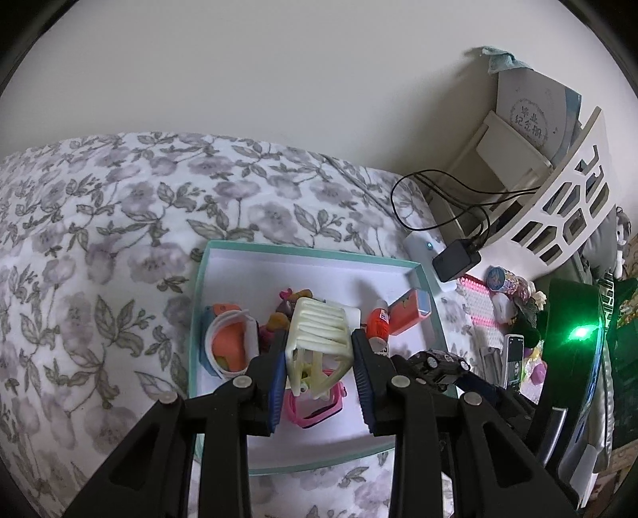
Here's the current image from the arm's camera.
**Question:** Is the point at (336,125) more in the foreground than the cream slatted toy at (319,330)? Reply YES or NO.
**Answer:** NO

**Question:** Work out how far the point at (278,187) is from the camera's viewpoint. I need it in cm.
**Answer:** 37.2

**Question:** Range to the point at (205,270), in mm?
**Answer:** 246

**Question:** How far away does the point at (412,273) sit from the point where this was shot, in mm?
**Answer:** 354

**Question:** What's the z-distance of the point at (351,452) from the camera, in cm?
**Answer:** 20.4

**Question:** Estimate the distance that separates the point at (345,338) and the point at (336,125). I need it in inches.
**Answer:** 18.4

